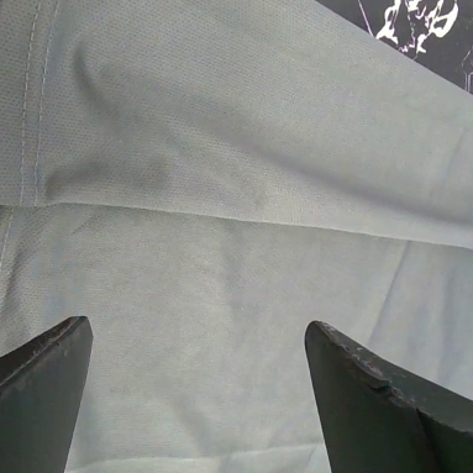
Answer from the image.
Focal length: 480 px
- For the next grasp on the grey cloth at x=235, y=200, shift left or shift right?
= right
- Robot, how far forward along the gripper's pointing direction is the grey cloth at x=235, y=200 from your fingertips in mm?
= 95
